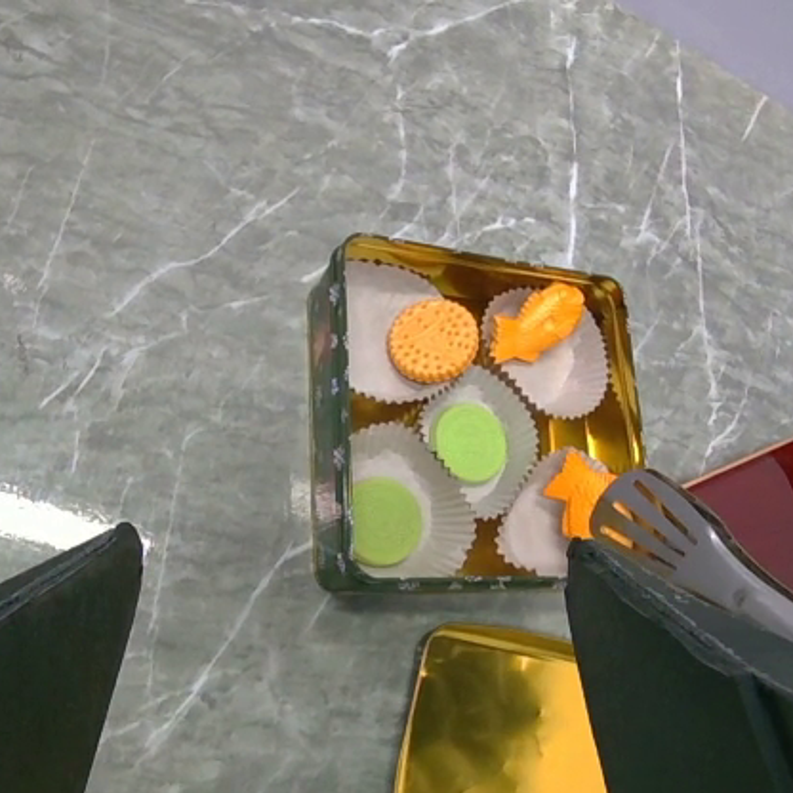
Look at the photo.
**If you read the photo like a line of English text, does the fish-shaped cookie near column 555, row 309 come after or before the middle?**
after

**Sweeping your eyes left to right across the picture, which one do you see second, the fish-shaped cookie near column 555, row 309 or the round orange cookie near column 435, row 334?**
the fish-shaped cookie

